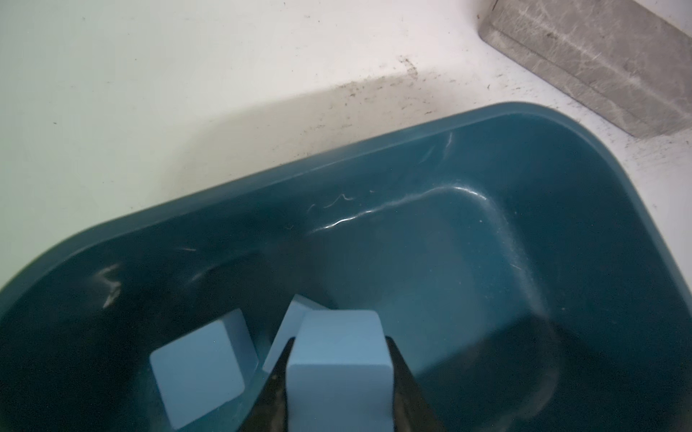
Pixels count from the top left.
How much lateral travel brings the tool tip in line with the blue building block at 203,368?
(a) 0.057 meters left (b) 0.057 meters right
(a) 0.057 meters left
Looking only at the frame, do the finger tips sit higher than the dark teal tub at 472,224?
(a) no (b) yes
(a) no
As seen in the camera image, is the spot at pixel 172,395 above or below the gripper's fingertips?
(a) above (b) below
(b) below
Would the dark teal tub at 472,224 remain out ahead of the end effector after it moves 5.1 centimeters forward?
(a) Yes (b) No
(a) Yes
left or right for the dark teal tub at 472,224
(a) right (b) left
(a) right
